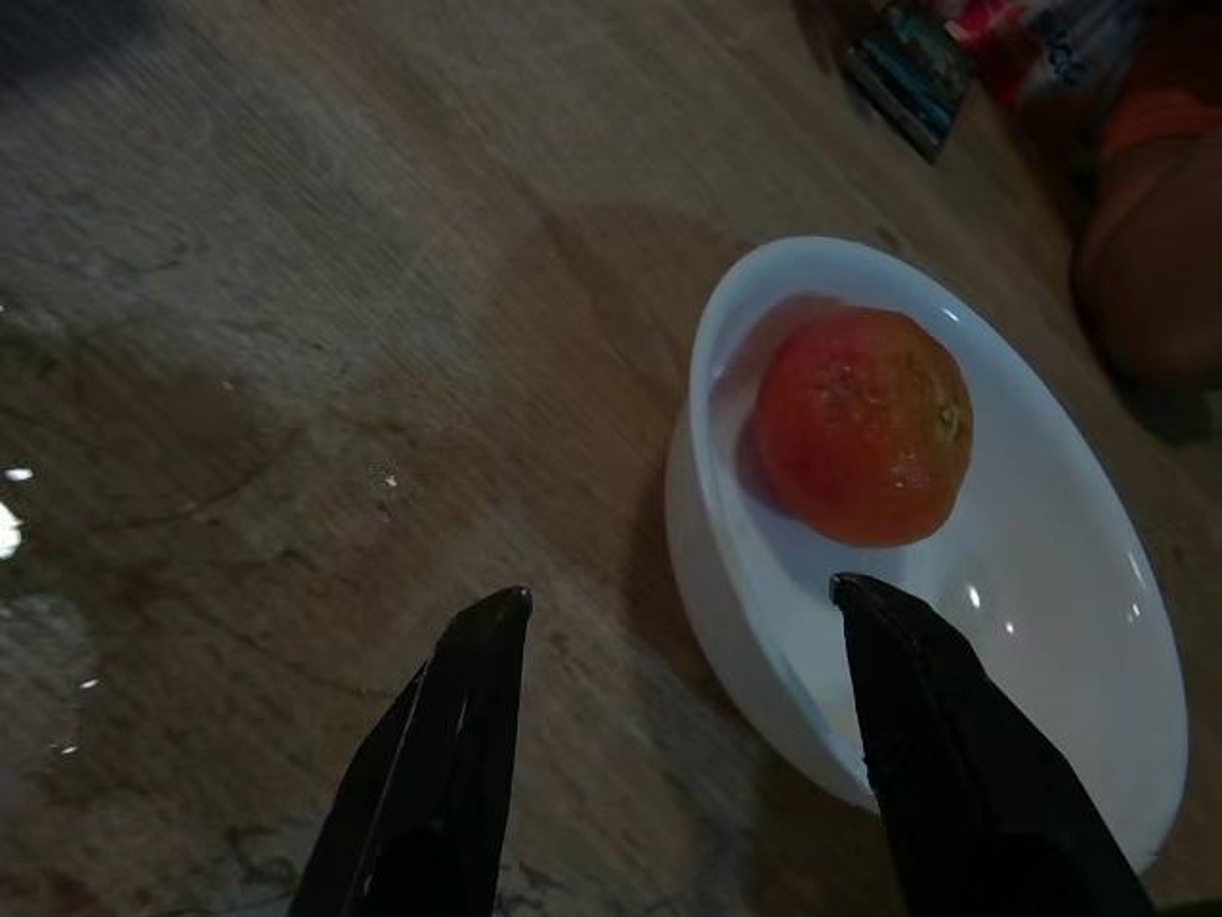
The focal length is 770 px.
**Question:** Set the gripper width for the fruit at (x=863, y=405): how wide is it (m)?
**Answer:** 0.053m

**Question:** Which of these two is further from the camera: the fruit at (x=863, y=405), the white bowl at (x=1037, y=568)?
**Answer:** The white bowl

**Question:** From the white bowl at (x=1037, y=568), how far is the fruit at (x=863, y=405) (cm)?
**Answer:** 8.8cm

